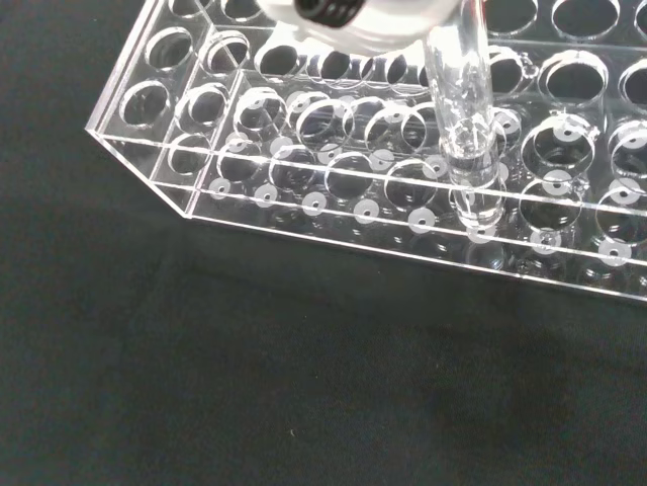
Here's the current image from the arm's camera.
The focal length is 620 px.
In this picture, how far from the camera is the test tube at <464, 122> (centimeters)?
The camera is 17.6 cm from the test tube at <464, 122>.
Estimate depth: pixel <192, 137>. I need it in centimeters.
Pixel <192, 137> sits about 24.2 cm away.
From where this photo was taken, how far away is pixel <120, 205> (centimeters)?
I'd say 29.9 cm.
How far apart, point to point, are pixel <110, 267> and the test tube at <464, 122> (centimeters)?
Roughly 18.3 cm in a straight line.
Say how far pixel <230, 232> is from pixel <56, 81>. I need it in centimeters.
approx 15.1 cm
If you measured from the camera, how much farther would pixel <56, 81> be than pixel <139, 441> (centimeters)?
9.4 cm, approximately.
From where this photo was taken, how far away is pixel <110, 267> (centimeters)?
28.6 cm, roughly.
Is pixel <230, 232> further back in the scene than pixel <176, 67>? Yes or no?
yes
